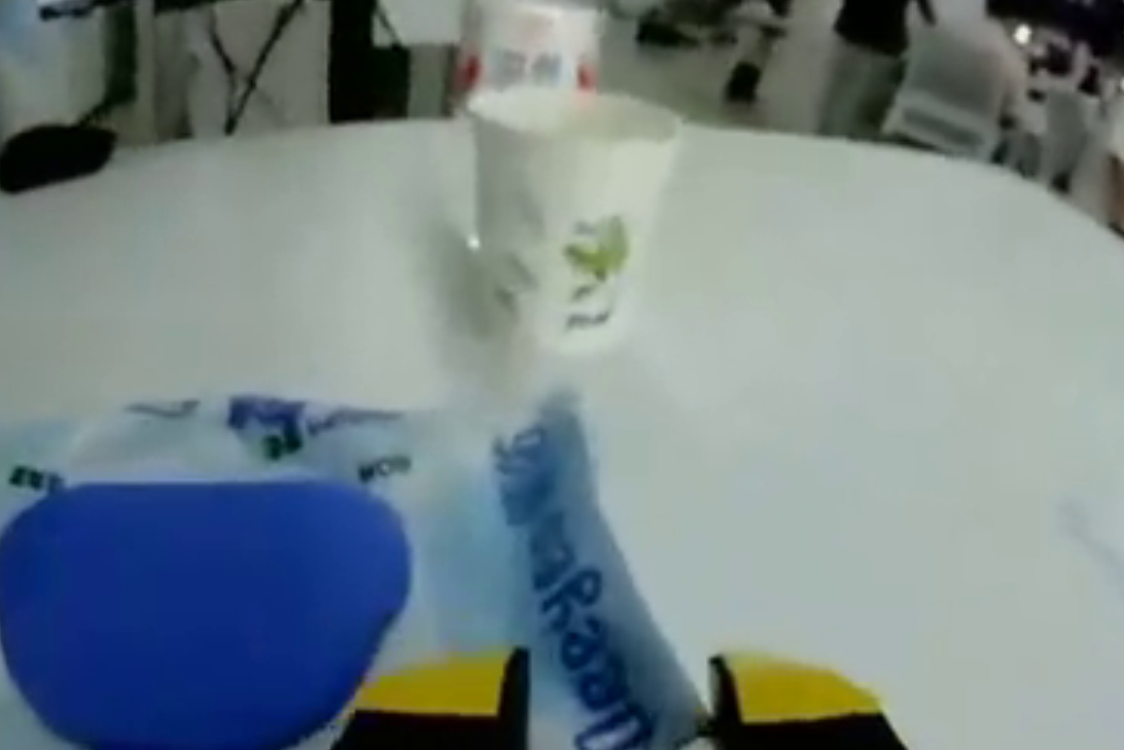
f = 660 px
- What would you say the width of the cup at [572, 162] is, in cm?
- approximately 6 centimetres
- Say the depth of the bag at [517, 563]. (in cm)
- approximately 13 centimetres
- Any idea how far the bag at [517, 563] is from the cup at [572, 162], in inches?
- approximately 4 inches
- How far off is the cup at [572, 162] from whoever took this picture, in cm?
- approximately 18 centimetres
